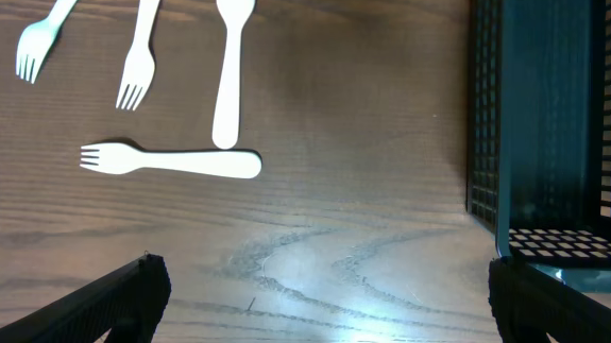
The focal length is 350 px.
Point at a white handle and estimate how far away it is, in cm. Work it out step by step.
Position in the image: (237, 164)
Endpoints: (143, 164), (260, 164)
Apparent span = 260 − 143 = 117 px
Physical span ≈ 10.3 cm
Depth = focal length × physical span ÷ apparent span = 350 × 10.3 ÷ 117 = 30.8 cm
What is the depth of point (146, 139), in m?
0.302
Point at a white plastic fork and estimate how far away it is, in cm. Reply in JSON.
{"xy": [140, 63], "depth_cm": 30.0}
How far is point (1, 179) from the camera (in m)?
0.303
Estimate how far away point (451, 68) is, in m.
0.300
